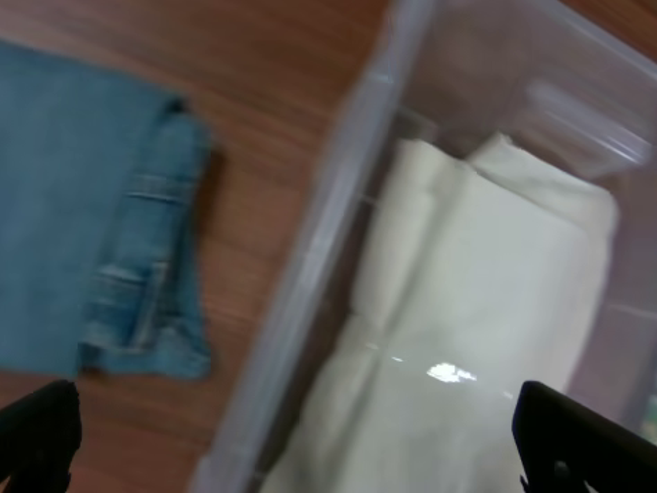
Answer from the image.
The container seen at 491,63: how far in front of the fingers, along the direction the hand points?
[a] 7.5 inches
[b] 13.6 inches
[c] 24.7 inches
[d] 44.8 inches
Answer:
a
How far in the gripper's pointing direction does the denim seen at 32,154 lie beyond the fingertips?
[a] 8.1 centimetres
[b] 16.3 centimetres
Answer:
b
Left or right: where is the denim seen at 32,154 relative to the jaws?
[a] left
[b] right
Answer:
a
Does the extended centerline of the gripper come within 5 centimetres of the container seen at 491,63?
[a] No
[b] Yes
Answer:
a
